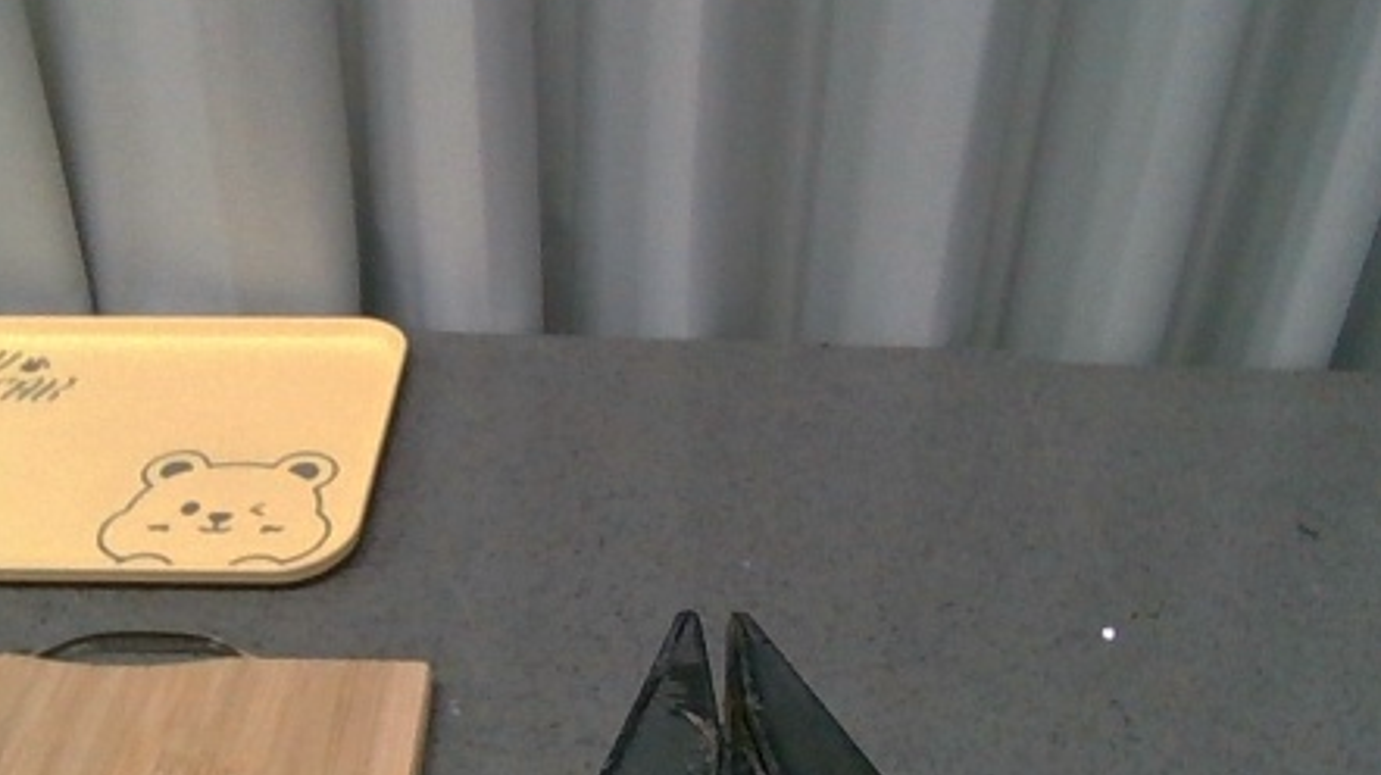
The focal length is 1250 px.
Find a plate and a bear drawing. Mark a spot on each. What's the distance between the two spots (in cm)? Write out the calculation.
Plate: at (64, 451), depth ≈ 62.9 cm
Bear drawing: at (204, 514), depth ≈ 58.2 cm
Difference in the image plane ≈ 8.9 cm
Depth difference = 62.9 − 58.2 = 4.7 cm
Distance = √(difference in the image plane² + depth difference²) = √(8.9² + 4.7²) = 10.1 cm
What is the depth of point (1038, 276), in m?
0.731
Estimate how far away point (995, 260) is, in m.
0.725
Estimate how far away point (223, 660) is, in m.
0.475
